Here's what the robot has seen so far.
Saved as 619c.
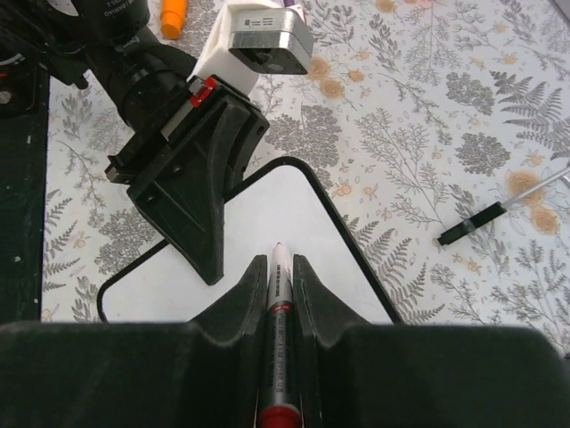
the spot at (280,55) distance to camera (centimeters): 20.6
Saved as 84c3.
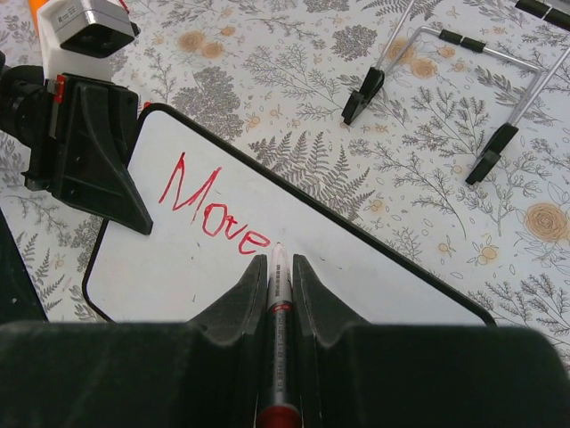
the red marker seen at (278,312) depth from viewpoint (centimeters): 10.4
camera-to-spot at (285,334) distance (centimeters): 9.5
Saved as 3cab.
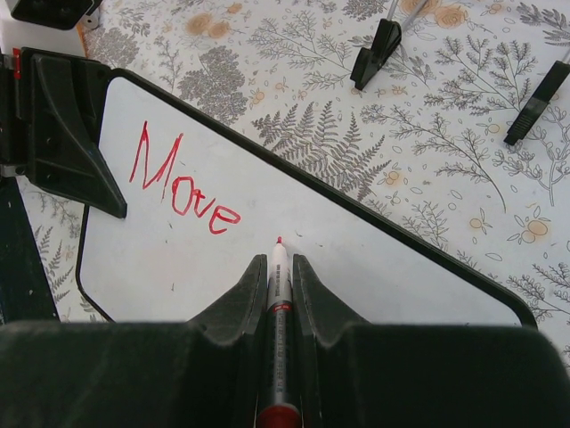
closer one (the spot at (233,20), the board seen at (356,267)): board seen at (356,267)
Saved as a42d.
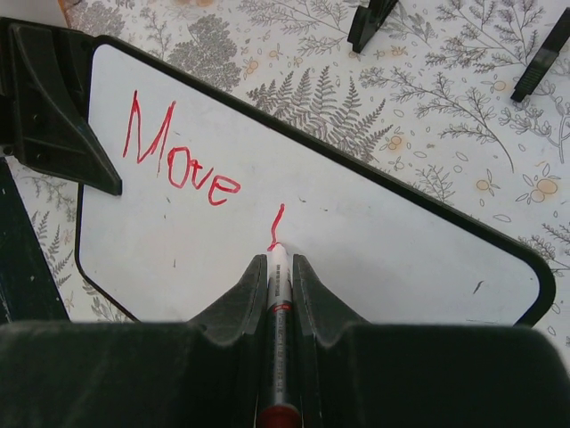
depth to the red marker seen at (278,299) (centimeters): 11.1
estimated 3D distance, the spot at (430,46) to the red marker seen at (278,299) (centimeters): 30.8
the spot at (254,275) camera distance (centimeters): 11.6
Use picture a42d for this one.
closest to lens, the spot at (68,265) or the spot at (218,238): spot at (218,238)
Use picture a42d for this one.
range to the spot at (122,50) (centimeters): 21.7
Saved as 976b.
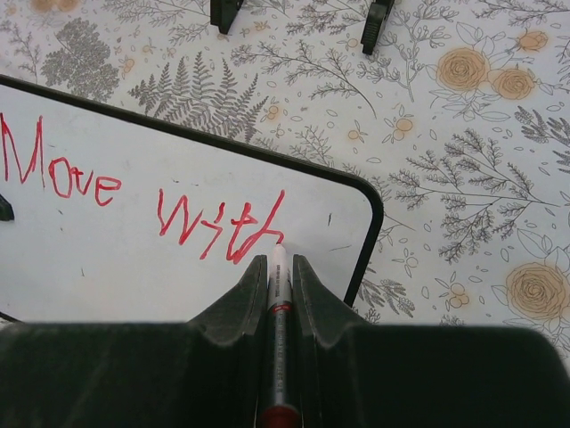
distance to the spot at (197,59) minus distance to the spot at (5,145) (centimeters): 12.1
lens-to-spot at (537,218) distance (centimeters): 25.2
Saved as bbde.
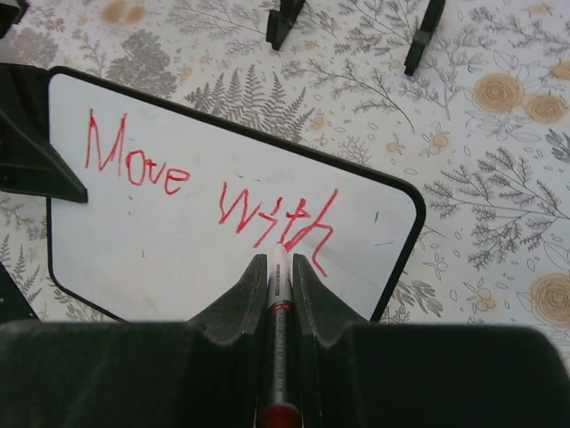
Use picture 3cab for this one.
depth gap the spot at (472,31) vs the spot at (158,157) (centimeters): 10.7
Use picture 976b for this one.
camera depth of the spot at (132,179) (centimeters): 21.6
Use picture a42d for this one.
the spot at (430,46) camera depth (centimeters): 31.9
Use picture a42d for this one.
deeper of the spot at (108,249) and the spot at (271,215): spot at (108,249)
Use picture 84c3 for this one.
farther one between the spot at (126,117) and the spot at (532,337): spot at (126,117)
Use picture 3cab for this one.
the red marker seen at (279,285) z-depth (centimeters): 12.2
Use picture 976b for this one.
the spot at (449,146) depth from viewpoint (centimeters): 27.7
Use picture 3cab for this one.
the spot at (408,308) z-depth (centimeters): 17.4
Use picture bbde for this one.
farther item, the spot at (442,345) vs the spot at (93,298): spot at (93,298)
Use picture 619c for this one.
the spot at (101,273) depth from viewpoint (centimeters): 34.9
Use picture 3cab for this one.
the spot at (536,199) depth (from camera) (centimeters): 27.1
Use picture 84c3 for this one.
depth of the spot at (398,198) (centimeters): 37.0
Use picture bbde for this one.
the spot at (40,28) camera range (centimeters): 52.0
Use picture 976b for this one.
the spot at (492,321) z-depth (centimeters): 24.8
